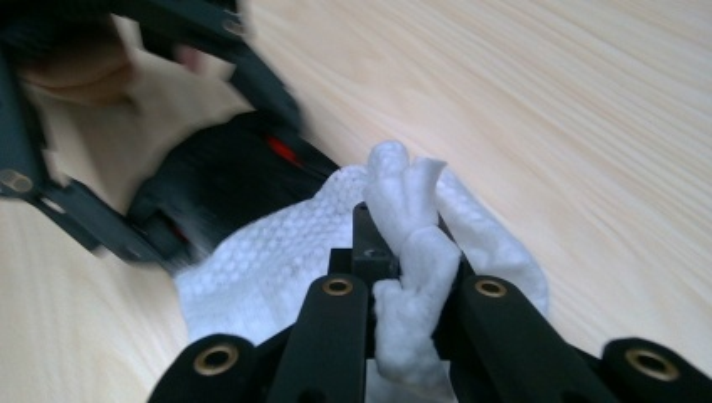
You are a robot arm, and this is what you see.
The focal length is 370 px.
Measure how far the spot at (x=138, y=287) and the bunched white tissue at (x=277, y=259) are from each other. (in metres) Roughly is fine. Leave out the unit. 0.09
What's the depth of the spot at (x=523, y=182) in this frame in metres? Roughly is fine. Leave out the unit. 0.17
